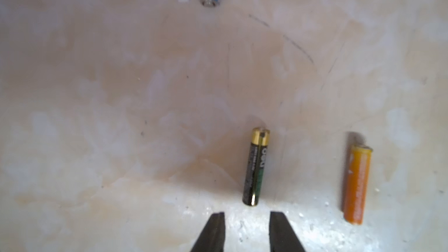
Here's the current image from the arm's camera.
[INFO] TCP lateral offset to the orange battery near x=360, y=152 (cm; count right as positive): 7
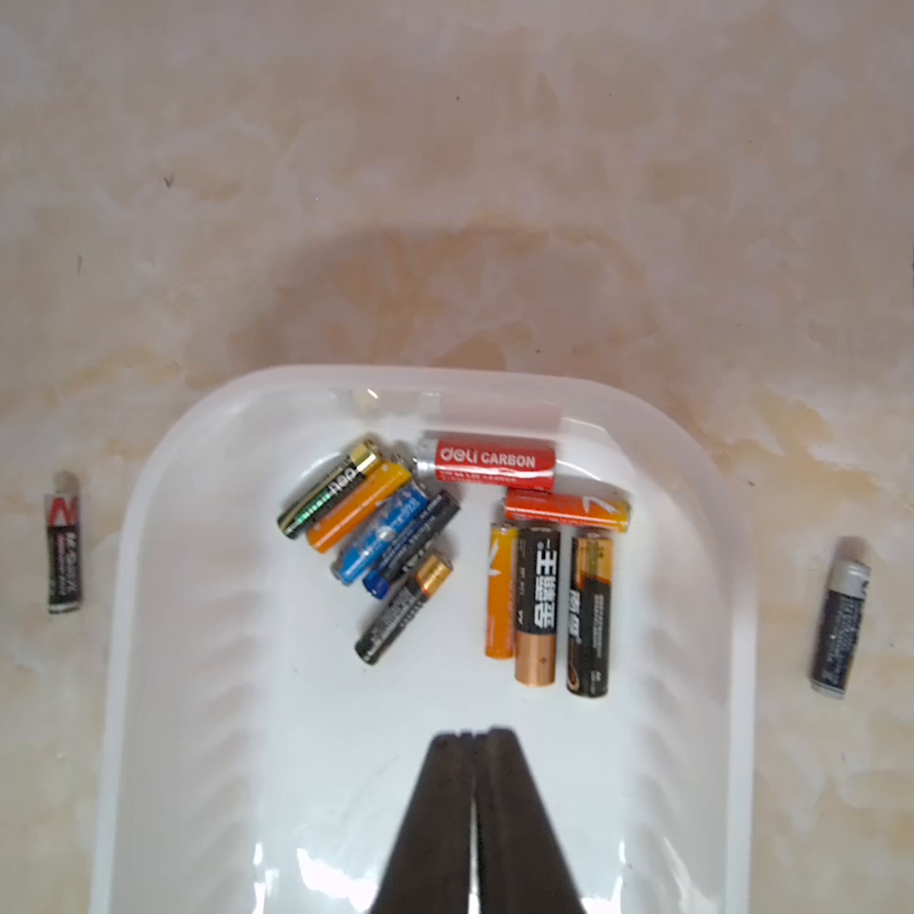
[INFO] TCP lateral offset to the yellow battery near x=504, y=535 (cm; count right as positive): 1
